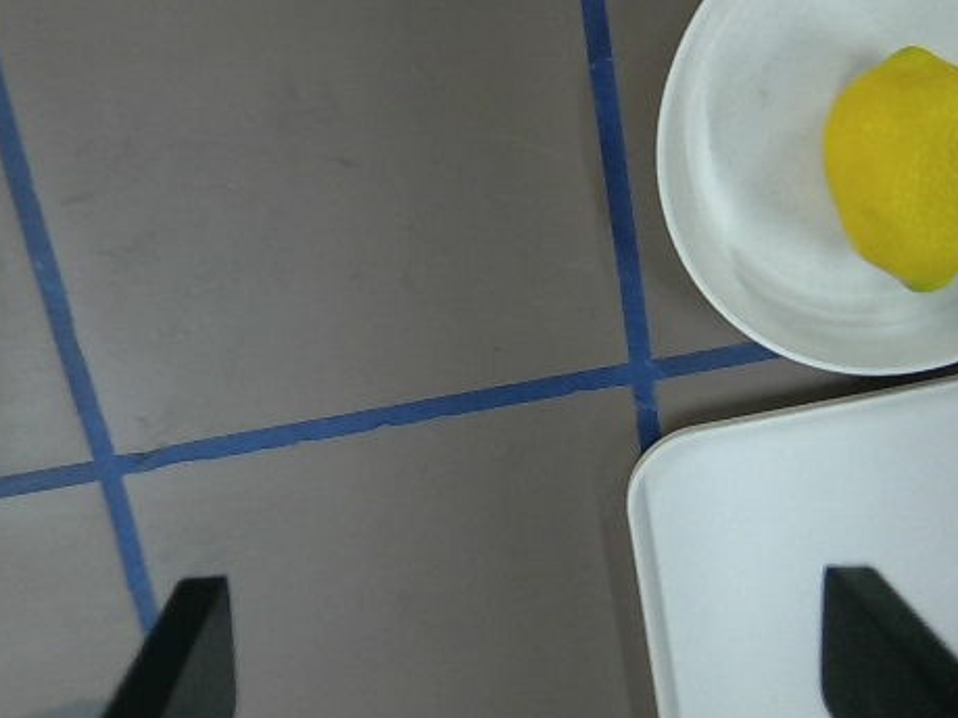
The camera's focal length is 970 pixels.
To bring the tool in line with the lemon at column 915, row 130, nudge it right.
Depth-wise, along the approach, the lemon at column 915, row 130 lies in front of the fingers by 8 inches.
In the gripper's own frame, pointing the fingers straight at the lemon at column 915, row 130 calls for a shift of 6 inches to the right and 3 inches up.
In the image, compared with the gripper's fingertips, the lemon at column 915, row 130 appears higher.
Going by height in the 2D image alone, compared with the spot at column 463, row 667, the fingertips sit higher.
